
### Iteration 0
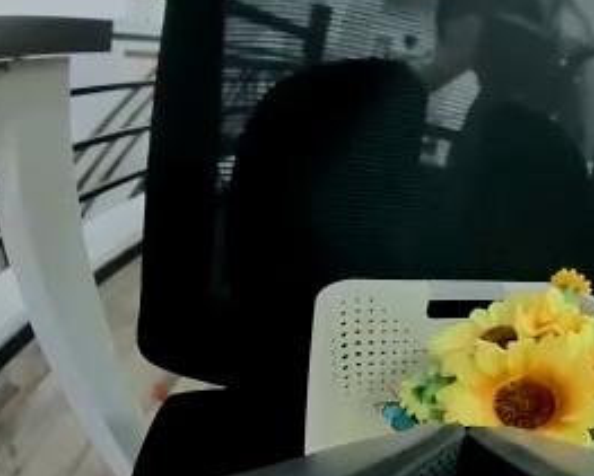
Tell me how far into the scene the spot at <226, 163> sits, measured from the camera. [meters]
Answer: Around 0.268 metres.
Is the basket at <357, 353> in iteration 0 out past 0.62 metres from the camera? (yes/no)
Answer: no
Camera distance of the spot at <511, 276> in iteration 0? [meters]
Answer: About 0.263 metres from the camera.

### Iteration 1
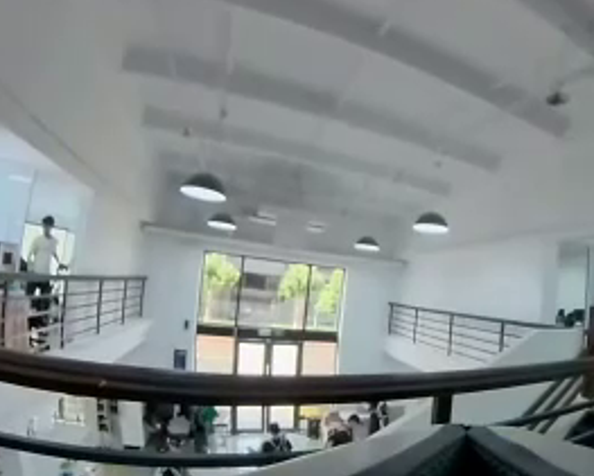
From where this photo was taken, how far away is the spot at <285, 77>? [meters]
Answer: The spot at <285, 77> sits about 4.011 metres away.
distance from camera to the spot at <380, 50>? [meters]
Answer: Estimated at 3.068 metres.
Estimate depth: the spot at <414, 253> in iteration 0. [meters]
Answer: Looks like 0.269 metres.
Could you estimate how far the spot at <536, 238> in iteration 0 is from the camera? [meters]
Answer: Roughly 0.252 metres from the viewpoint.
